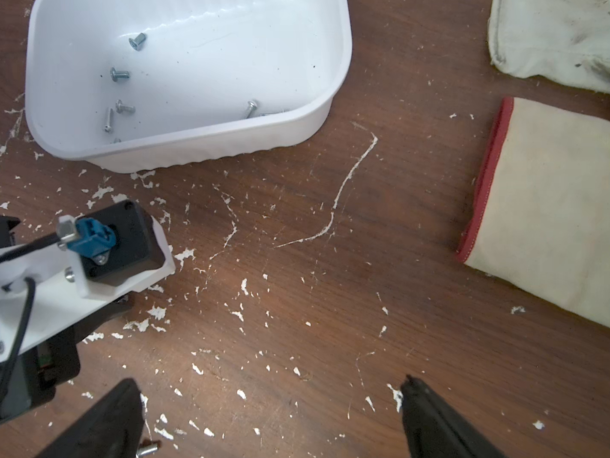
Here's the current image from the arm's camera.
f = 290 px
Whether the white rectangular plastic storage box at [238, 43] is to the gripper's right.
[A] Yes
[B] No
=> B
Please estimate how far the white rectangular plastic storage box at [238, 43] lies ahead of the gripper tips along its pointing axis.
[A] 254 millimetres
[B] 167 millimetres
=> A
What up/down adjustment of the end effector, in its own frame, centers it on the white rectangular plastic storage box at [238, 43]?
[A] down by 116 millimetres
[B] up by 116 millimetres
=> B
